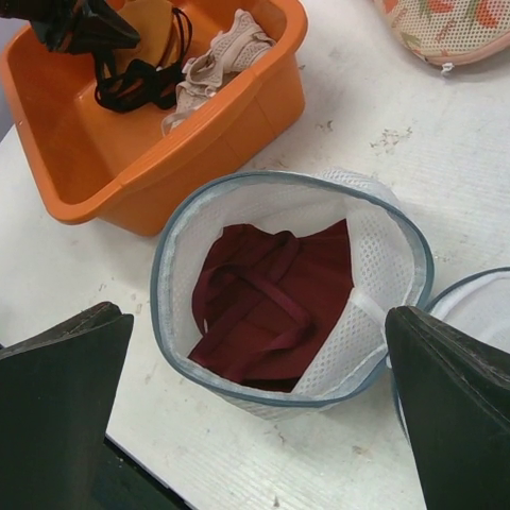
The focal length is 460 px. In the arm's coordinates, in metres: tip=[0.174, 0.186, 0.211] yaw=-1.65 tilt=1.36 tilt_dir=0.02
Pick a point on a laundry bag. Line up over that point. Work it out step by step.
Laundry bag: pixel (272, 201)
Where the gripper would land: (364, 391)
Offset right in the image ≈ -0.043 m
Offset up in the image ≈ 0.126 m
Image right, in the arm's axes = (cos(yaw), sin(yaw)) = (cos(-1.65), sin(-1.65)) = (-0.079, -0.997)
Image up, in the arm's axes = (-sin(yaw), cos(yaw)) = (0.997, -0.079)
Move = offset right * image right + offset up * image up = -0.043 * (-0.079, -0.997) + 0.126 * (0.997, -0.079) = (0.129, 0.033) m
New position = tip + move = (0.174, 0.186) + (0.129, 0.033) = (0.303, 0.219) m
Distance to move = sqrt(0.129^2 + 0.033^2) = 0.133 m
Lined up already (within 0.02 m)? 0.133 >= 0.02, so no
